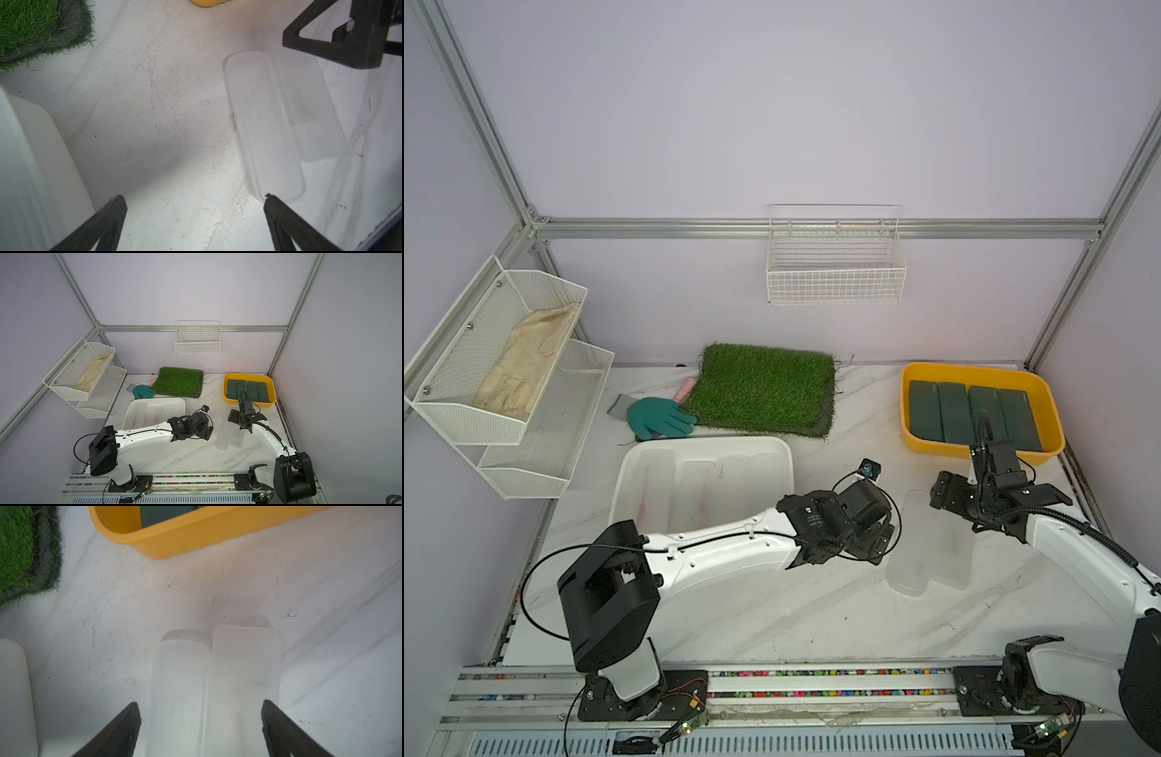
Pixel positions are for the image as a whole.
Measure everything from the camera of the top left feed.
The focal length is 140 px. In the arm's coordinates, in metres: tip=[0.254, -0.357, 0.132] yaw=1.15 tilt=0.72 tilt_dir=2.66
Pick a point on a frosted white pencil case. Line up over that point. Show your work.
Frosted white pencil case: at (264, 128)
Spot straight below the gripper: (193, 181)
Offset right in the image ≈ 0.111 m
Offset up in the image ≈ 0.074 m
Image right, in the arm's axes = (cos(yaw), sin(yaw)) = (cos(1.15), sin(1.15)) = (0.408, 0.913)
Image up, in the arm's axes = (-sin(yaw), cos(yaw)) = (-0.913, 0.408)
Move = offset right × image right + offset up × image up = 0.111 × (0.408, 0.913) + 0.074 × (-0.913, 0.408) = (-0.022, 0.132) m
New position = tip + move = (0.254, -0.357) + (-0.022, 0.132) = (0.232, -0.225) m
Length of the move = √((-0.022)² + 0.132²) = 0.134 m
Lined up before the move (within 0.02 m)? 0.134 ≥ 0.02, so no
